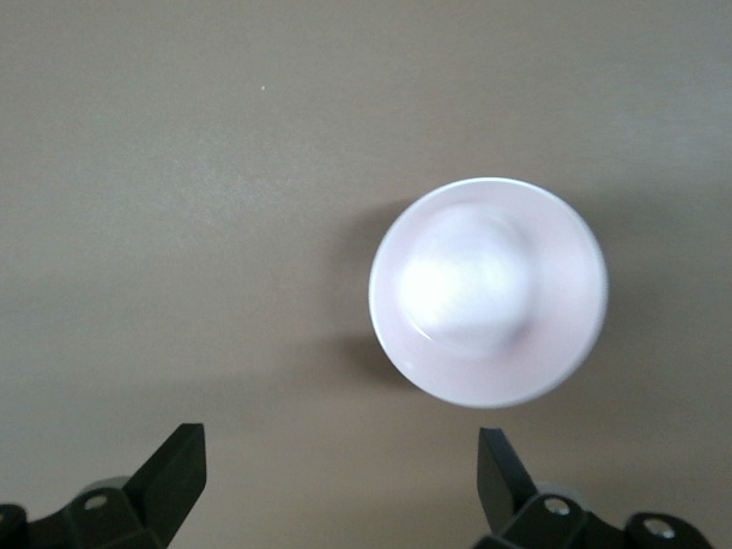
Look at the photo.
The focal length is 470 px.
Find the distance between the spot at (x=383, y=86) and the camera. 26.6 centimeters
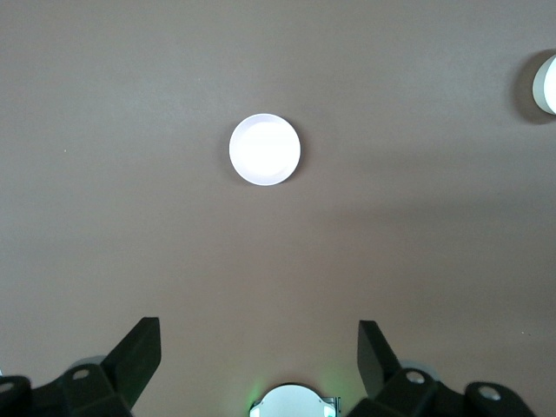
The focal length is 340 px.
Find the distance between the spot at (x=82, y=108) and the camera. 59.7 centimeters
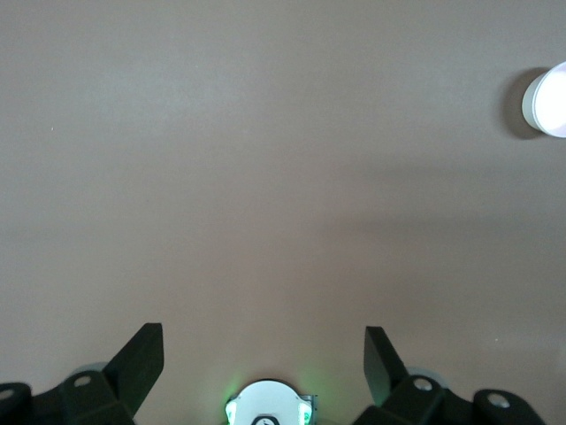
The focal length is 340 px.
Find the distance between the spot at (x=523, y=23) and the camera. 56.1 centimeters
